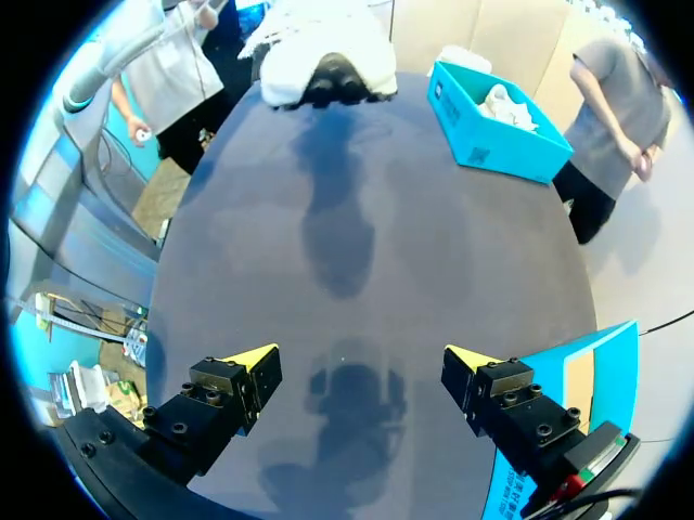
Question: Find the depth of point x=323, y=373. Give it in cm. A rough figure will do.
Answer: The camera is 29 cm from point x=323, y=373.

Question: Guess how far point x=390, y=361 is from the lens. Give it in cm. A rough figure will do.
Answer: Depth: 30 cm.

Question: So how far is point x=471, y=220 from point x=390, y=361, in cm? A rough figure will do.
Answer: Looks like 29 cm.

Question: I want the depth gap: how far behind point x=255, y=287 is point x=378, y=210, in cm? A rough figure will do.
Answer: 6 cm farther.

